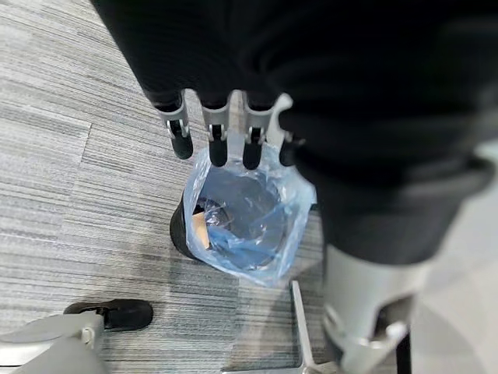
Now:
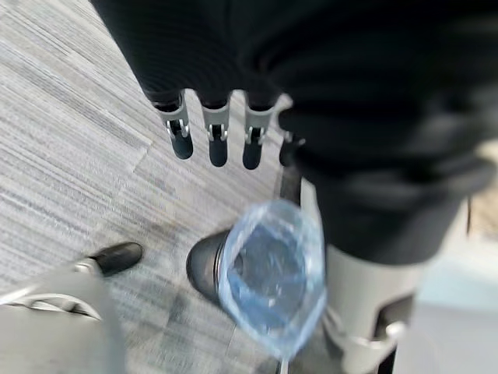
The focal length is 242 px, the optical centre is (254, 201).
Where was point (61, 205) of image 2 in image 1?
[16, 218]
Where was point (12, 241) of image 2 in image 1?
out of view
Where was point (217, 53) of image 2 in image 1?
on the gripper
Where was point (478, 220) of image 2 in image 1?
hidden
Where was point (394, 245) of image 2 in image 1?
on the gripper
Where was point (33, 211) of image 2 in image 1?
out of view
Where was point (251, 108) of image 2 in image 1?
on the gripper
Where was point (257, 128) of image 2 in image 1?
on the gripper
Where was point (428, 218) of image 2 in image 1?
on the gripper
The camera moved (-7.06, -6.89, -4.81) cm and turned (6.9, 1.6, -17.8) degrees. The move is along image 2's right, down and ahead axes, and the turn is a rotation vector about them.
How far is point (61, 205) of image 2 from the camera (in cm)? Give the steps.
Same point in image 1: (16, 218)
Lens distortion: small
With the camera's turn undone = (16, 218) rotated by (-6.9, -1.6, 17.8) degrees = (5, 171)
Parallax in x = 5 - 61 = -56 px
Pixels from centre = 5 - 254 = -249 px
Depth = (focal length * move right - pixels from centre * move ahead) / parallax = (242 * (-7.06) - (-249) * (-4.81)) / (-56) = (-1708.52 - 1197.69) / (-56) = -2906.21 / (-56) = 51.9 cm
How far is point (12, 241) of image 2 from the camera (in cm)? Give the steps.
Same point in image 1: out of view, so can't triangulate
Depth: about 47.6 cm
